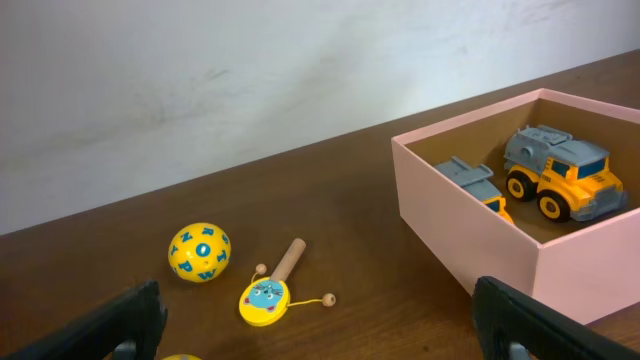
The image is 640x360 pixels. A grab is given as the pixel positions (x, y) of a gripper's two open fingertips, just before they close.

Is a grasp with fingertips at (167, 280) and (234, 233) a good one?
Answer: Yes

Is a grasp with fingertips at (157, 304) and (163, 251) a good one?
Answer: No

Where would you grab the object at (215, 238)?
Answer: [[164, 268], [237, 244]]

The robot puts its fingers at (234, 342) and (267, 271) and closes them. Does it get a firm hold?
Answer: No

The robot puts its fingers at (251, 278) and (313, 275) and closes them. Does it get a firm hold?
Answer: No

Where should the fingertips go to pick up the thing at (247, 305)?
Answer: [[234, 316], [298, 283]]

